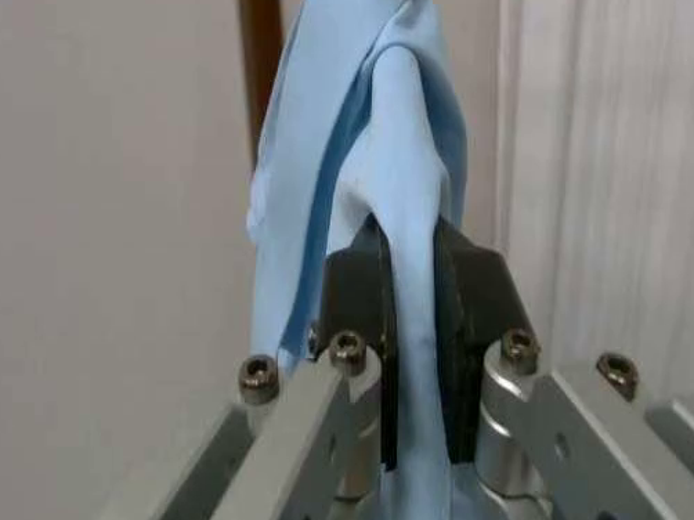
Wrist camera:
Input: i need the depth for pixel <394, 233>
Report lengths in centimetres. Round it.
Output: 12cm
Input: Find the real distance, not the image one, between pixel <402, 136> and pixel <394, 233>. Report lengths in centimetres. Round it.
Output: 2cm
Input: What depth would a depth sensor at the camera report for pixel <402, 136> in centimetres? Round it.
Output: 13cm
Input: Please tell me the depth of pixel <425, 201> as seen from the camera. Report lengths in centimetres. Round it.
Output: 13cm
